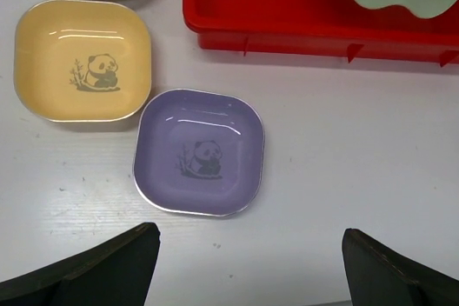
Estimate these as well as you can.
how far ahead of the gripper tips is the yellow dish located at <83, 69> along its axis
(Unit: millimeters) 291 mm
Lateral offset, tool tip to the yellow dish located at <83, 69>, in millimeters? Left: 212 mm
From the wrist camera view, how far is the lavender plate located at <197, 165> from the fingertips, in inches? 11.3 in
